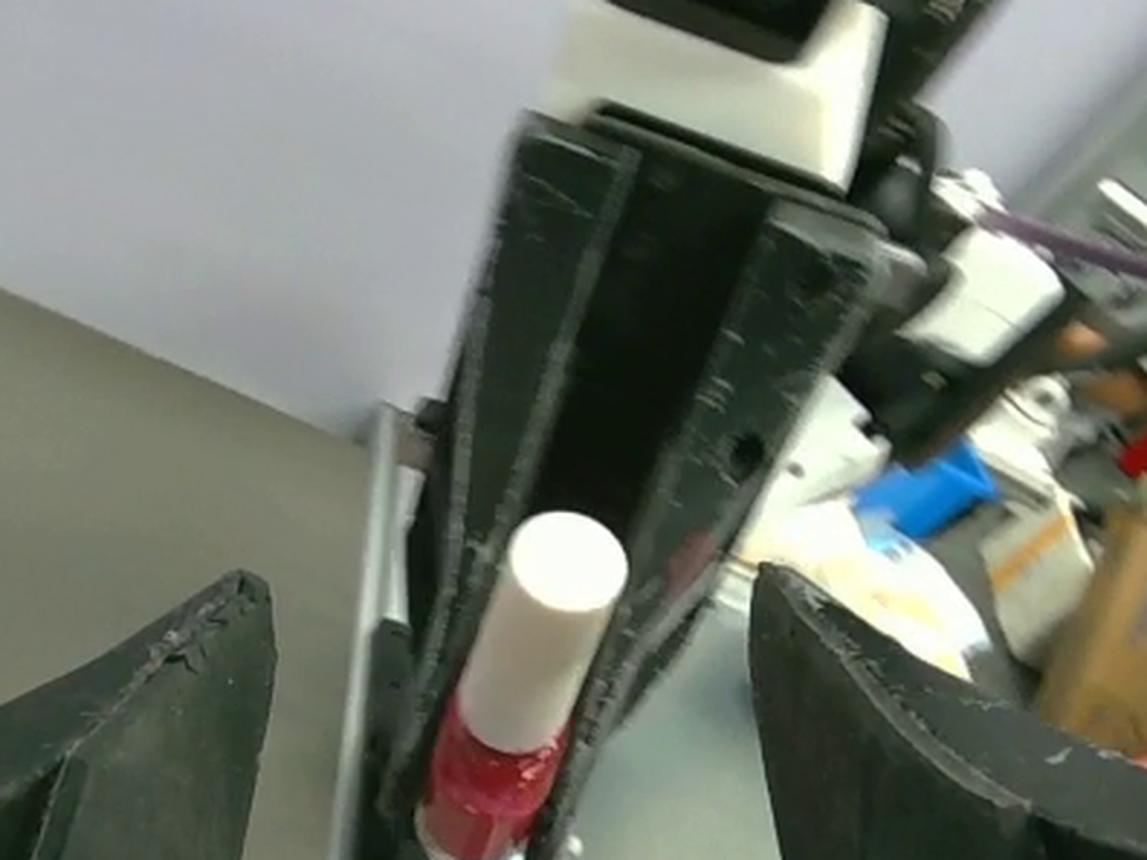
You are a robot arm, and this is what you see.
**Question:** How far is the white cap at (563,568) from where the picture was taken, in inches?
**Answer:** 5.6 in.

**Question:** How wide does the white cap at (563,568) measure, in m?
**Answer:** 0.014 m.

